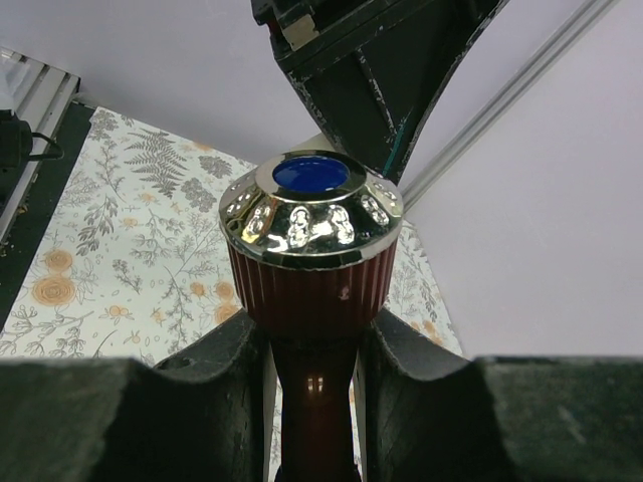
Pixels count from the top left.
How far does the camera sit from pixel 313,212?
Close to 0.075 m.

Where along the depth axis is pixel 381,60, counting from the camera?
Pixel 381,60 sits about 0.136 m away.

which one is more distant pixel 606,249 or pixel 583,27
Pixel 583,27 is deeper.

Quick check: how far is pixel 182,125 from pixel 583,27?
Straight line: 0.745 m.

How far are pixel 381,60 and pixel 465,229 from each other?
approx 0.746 m

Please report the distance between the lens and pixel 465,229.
0.825 m.

